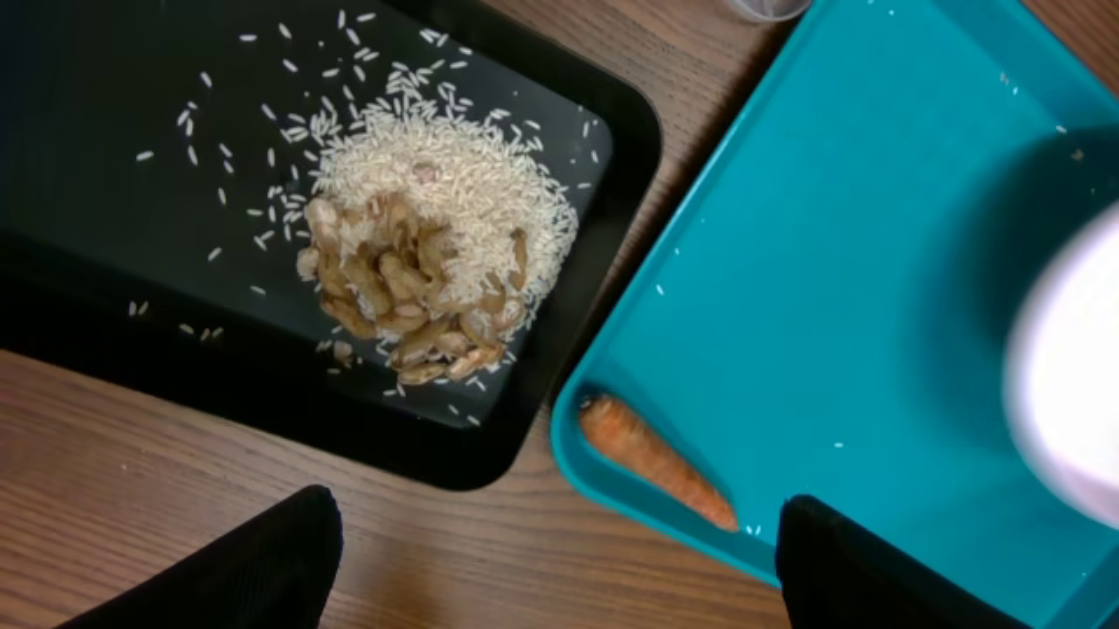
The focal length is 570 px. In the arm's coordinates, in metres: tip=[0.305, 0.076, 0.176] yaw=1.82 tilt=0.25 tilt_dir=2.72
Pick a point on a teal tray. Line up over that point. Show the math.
Teal tray: pixel (798, 346)
Spot straight below the gripper: (500, 295)
Offset right in the image ≈ 0.156 m
Offset up in the image ≈ -0.035 m
Image right, in the arm's axes = (cos(yaw), sin(yaw)) = (cos(1.82), sin(1.82)) = (-0.247, 0.969)
Image up, in the arm's axes = (-sin(yaw), cos(yaw)) = (-0.969, -0.247)
Move = offset right × image right + offset up × image up = 0.156 × (-0.247, 0.969) + (-0.035) × (-0.969, -0.247) = (-0.005, 0.160) m
New position = tip + move = (0.305, 0.076) + (-0.005, 0.160) = (0.300, 0.236) m
Distance to move = √((-0.005)² + 0.160²) = 0.160 m
Lined up to begin with (within 0.02 m)? 0.160 ≥ 0.02, so no
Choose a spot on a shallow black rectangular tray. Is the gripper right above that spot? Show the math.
Shallow black rectangular tray: pixel (107, 238)
Spot straight below the gripper: (500, 295)
Offset right in the image ≈ -0.164 m
Offset up in the image ≈ 0.025 m
Image right, in the arm's axes = (cos(yaw), sin(yaw)) = (cos(1.82), sin(1.82)) = (-0.247, 0.969)
Image up, in the arm's axes = (-sin(yaw), cos(yaw)) = (-0.969, -0.247)
Move = offset right × image right + offset up × image up = -0.164 × (-0.247, 0.969) + 0.025 × (-0.969, -0.247) = (0.016, -0.165) m
New position = tip + move = (0.305, 0.076) + (0.016, -0.165) = (0.321, -0.089) m
Distance to move = √(0.016² + (-0.165)²) = 0.166 m
Lined up (within 0.02 m)? 0.166 ≥ 0.02, so no
